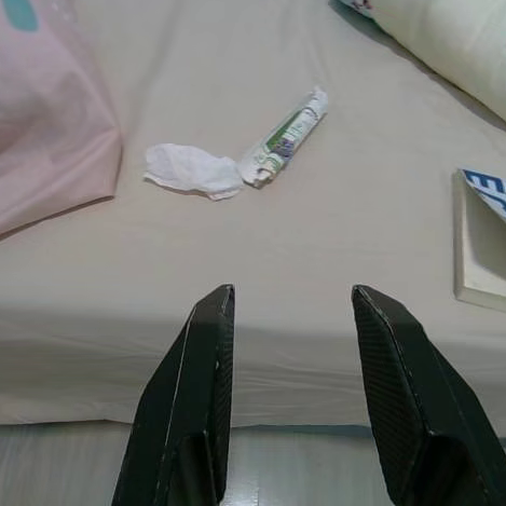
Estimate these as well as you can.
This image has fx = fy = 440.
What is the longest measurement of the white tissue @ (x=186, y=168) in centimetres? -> Roughly 10.0cm.
